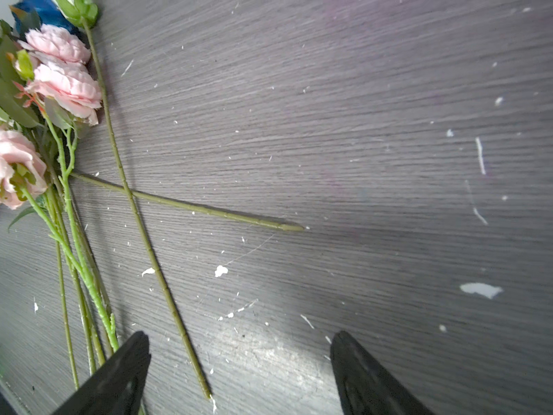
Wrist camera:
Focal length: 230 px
Input: Assuming the green stem located at (197, 208) stays put, should the leafy rose stem located at (87, 28) be carried down or up in the picture to reach it?
Output: down
Input: Is the gripper to the left or right of the leafy rose stem located at (87, 28) in the image?
Output: right
Input: what side of the gripper is the green stem located at (197, 208) on, horizontally speaking, in this image?
Output: left
Input: For the leafy rose stem located at (87, 28) to reach the green stem located at (197, 208), which depth direction relative to the camera is needed: farther or closer?
Output: closer
